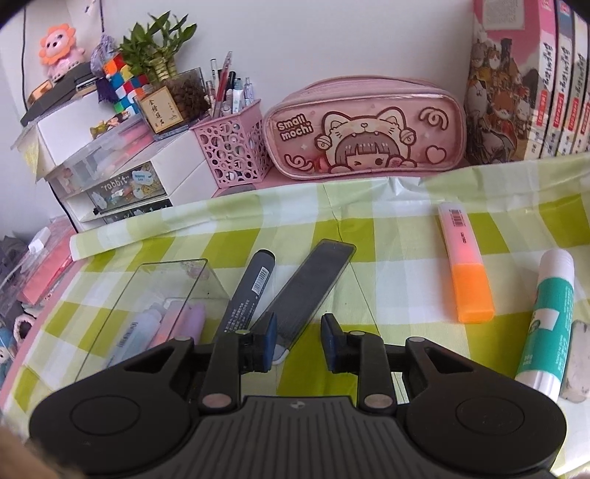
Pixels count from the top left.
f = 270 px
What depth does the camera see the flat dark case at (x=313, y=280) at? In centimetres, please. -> Approx. 19.1 centimetres.
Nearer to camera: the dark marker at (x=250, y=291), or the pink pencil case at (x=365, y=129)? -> The dark marker.
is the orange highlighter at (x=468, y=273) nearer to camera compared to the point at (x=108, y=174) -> Yes.
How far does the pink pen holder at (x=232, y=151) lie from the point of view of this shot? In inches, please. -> Approx. 12.5 inches.
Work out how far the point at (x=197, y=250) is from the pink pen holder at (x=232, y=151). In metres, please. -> Approx. 0.137 metres.
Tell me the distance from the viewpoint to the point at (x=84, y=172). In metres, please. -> Approx. 0.251 metres.
